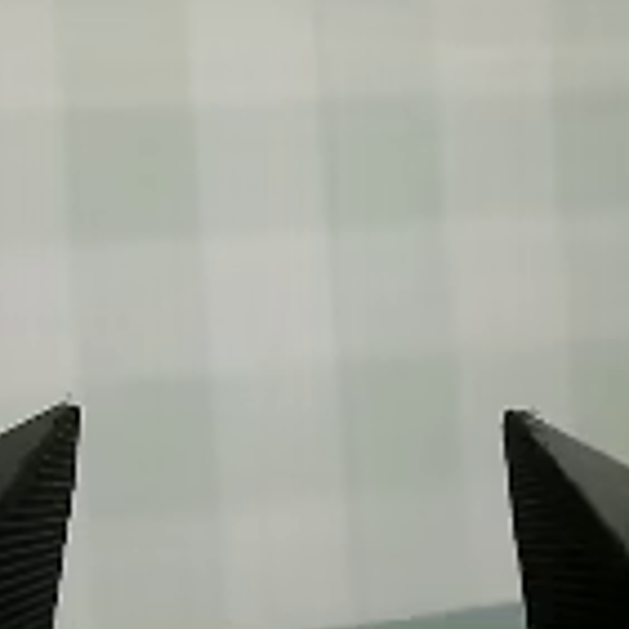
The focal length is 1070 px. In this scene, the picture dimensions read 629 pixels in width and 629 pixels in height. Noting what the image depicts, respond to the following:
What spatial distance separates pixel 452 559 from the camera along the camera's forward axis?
33.8cm

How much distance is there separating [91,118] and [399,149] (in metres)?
0.095

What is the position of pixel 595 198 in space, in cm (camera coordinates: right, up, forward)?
(9.1, 3.8, 34.8)

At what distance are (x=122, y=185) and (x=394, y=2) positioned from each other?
10.3 centimetres

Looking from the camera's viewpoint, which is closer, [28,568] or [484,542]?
[28,568]

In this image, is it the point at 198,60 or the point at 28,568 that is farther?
the point at 198,60

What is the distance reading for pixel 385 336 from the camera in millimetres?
334

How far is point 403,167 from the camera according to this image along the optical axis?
33.5 centimetres

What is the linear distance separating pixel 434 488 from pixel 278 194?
10.4 centimetres

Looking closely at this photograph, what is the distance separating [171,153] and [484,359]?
0.383ft

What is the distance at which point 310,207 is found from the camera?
32.9cm

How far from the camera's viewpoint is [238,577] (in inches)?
12.76

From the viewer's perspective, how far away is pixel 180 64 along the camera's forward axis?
319 mm

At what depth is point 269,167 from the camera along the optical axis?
32.6 centimetres

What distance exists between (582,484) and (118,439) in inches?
9.15

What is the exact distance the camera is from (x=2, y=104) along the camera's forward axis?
0.309 meters

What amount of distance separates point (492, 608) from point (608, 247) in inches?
4.79

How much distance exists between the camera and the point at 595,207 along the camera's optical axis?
0.348 metres

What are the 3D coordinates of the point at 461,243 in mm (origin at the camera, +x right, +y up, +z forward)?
(47, 23, 339)

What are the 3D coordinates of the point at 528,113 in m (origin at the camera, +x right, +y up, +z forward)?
(0.069, 0.065, 0.343)

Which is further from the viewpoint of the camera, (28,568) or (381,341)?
(381,341)
